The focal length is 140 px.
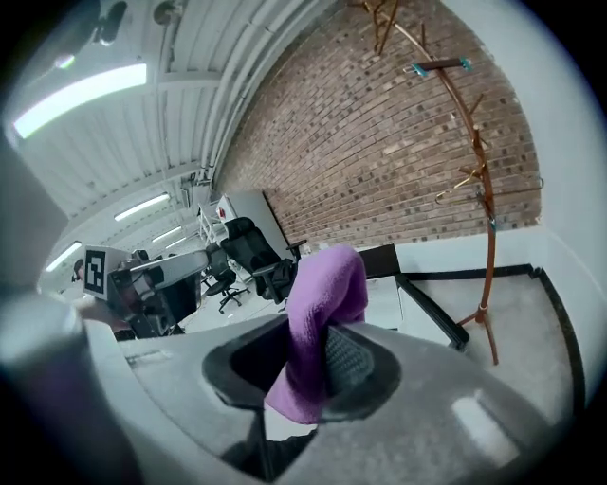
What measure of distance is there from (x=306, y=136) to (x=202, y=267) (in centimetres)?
146.0

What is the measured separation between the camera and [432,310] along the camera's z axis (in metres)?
0.356

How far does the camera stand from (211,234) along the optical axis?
118.91 inches

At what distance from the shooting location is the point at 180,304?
157mm

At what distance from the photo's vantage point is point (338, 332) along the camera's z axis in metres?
0.076

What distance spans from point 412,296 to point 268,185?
76.38 inches

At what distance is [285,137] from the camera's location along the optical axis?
1.311 m

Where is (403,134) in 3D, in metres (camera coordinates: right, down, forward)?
(0.658, -0.743, 0.703)

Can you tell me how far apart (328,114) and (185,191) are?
11.531 ft

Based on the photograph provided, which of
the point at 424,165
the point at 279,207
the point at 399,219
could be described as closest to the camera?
the point at 424,165

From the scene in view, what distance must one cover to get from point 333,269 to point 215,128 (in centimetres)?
247.6

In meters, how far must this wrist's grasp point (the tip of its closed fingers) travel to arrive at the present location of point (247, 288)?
2.832

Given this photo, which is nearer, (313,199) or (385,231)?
(385,231)

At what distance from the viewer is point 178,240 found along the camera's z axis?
4102mm

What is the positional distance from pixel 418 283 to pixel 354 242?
0.726 meters

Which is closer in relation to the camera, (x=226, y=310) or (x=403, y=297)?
(x=403, y=297)

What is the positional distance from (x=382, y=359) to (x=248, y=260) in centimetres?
129.1

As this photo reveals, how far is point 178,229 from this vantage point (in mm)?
4010

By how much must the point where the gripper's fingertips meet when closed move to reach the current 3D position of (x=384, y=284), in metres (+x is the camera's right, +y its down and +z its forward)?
(0.536, 0.216, 0.760)

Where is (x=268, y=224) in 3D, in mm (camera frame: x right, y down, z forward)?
(-510, -273, 1948)

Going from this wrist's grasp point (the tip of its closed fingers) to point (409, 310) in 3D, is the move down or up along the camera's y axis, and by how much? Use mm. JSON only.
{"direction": "down", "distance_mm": 249}

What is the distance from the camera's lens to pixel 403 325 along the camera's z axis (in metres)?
0.629

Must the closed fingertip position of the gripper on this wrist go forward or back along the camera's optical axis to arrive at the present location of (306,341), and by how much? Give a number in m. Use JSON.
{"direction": "back", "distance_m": 0.022}

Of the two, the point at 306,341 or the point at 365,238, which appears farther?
the point at 365,238

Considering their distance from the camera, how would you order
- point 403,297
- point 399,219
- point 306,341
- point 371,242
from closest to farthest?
point 306,341, point 403,297, point 399,219, point 371,242

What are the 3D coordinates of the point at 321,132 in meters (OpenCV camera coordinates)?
(0.137, -0.987, 1.059)

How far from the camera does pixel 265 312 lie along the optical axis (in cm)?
168.1
